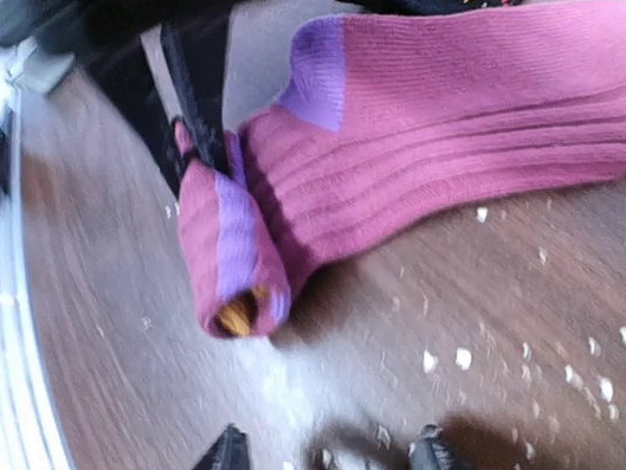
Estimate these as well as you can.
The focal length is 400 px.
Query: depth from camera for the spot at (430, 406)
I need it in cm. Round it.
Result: 10 centimetres
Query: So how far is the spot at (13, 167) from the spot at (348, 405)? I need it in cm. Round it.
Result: 39 centimetres
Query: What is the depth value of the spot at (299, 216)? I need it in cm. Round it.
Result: 13 centimetres
